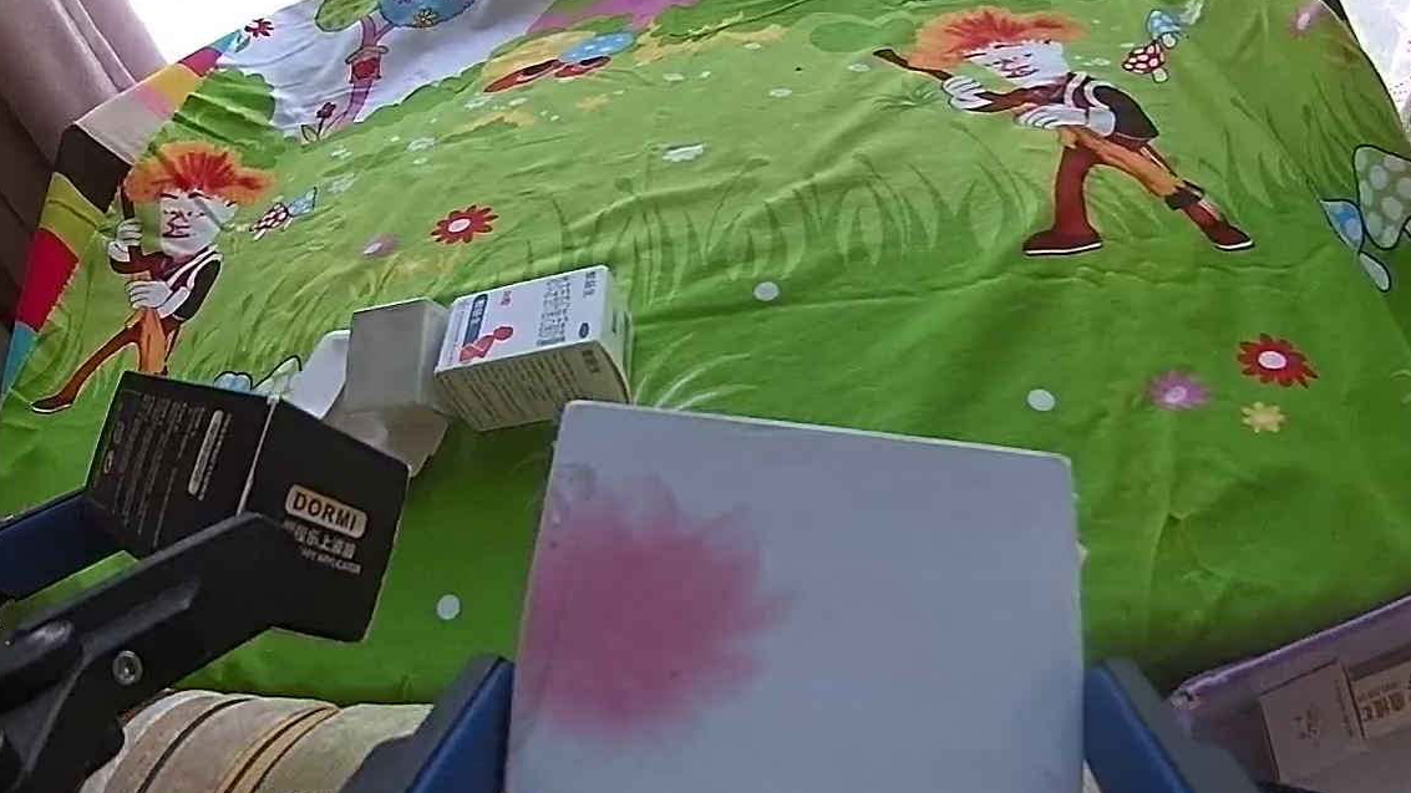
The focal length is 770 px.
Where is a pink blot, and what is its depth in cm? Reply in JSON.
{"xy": [650, 609], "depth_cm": 11.0}
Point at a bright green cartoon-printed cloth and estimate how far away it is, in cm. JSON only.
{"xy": [1038, 164], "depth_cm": 34.9}
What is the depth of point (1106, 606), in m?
0.226
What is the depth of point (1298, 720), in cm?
25.0
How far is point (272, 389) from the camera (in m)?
0.327
